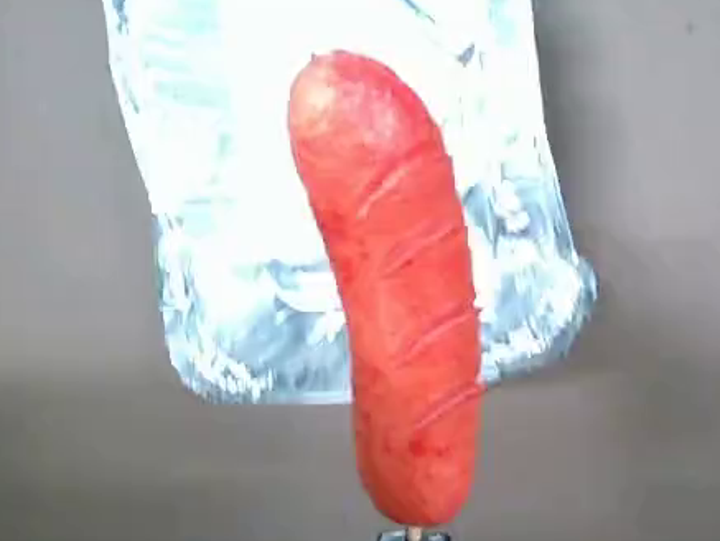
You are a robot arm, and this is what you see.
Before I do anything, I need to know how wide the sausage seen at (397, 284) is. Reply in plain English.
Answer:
To grasp the sausage seen at (397, 284), the gripper must open about 2.4 cm.
